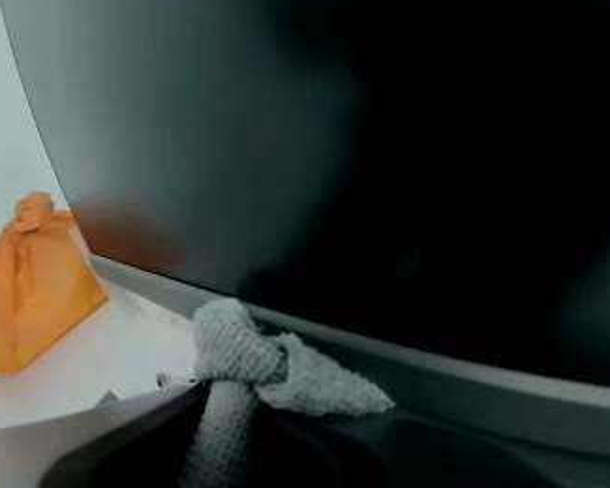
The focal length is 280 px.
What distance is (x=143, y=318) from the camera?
0.273 meters

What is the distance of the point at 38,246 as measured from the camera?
0.822 ft

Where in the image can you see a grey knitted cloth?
(274, 368)

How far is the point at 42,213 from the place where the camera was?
230 mm

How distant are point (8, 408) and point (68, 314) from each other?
0.140 m

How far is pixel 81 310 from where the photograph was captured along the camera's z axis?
11.70 inches

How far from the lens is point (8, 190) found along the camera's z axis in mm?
415

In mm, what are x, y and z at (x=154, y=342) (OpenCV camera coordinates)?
(-151, 105, 257)

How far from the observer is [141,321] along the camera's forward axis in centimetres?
28.3

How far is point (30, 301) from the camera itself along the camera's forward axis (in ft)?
0.768

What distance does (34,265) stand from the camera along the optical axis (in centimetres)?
24.5

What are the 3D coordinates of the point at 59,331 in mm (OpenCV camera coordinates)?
(-306, 117, 265)
